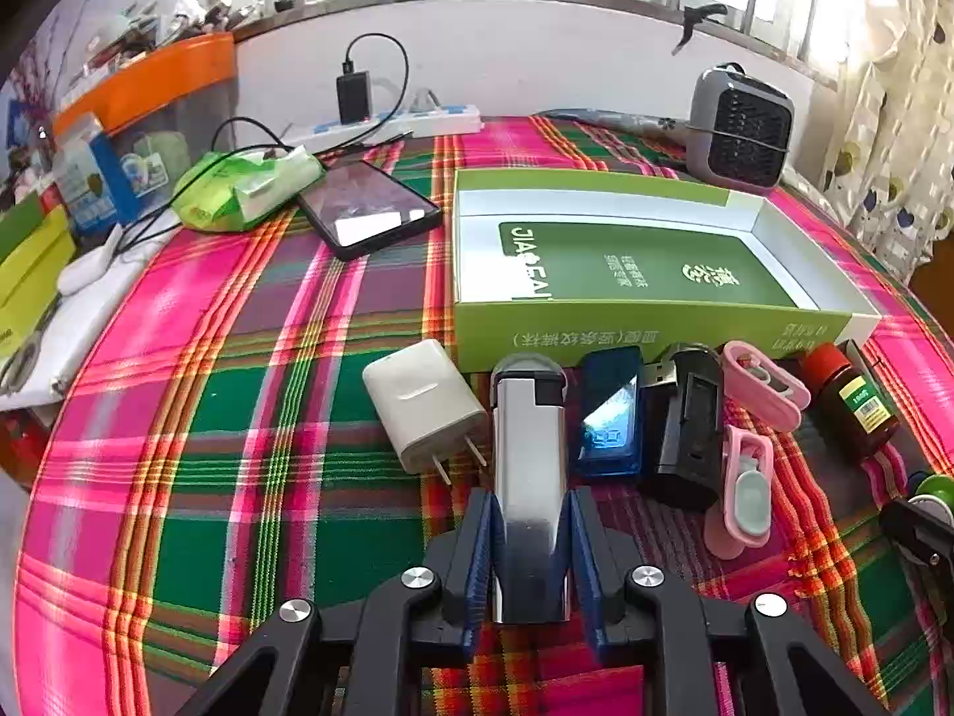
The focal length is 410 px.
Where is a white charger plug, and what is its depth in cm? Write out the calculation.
Pixel: (430, 414)
Edges: (387, 433), (473, 394)
Size in the image = sqrt((473 - 387)**2 + (433 - 394)**2) = 94 px
Real size ~ 3.1 cm
Distance = focal length * real size / size in the image = 410 * 3.1 / 94 = 13.5 cm
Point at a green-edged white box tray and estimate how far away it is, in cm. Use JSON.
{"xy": [569, 262], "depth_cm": 21.9}
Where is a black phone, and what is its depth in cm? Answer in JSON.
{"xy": [357, 205], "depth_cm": 24.7}
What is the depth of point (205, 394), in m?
0.148
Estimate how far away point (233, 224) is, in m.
0.227
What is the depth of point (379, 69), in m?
0.411
